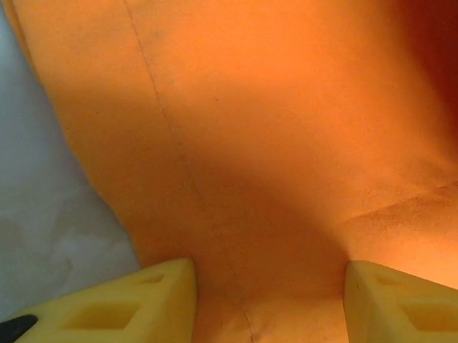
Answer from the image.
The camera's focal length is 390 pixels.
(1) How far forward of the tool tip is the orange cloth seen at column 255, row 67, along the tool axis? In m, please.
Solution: The orange cloth seen at column 255, row 67: 0.024 m.
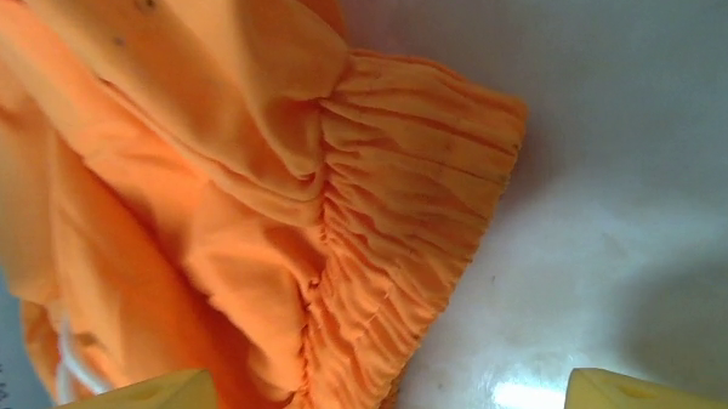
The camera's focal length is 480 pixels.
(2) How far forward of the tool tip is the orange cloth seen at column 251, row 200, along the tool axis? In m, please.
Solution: The orange cloth seen at column 251, row 200: 0.039 m.
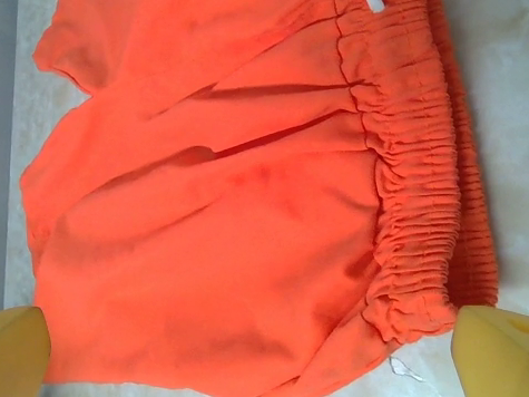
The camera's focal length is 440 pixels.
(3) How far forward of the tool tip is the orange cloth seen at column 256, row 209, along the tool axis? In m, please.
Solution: The orange cloth seen at column 256, row 209: 0.136 m.
